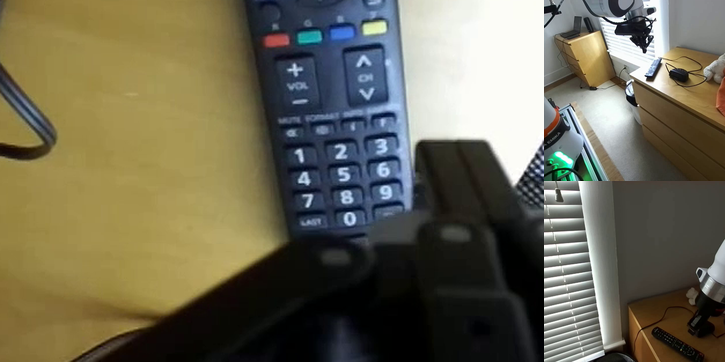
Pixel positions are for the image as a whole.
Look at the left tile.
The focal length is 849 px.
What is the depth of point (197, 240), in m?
0.349
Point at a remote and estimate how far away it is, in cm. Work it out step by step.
Pixel: (318, 17)
Edge pixels: (249, 24), (397, 6)
Span in pixels = √((397 − 249)² + (24 − 6)²) = 149 px
Actual span ≈ 4.8 cm
Depth = focal length × actual span ÷ span in pixels = 849 × 4.8 ÷ 149 = 27.4 cm
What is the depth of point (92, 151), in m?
0.325
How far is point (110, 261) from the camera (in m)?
0.356
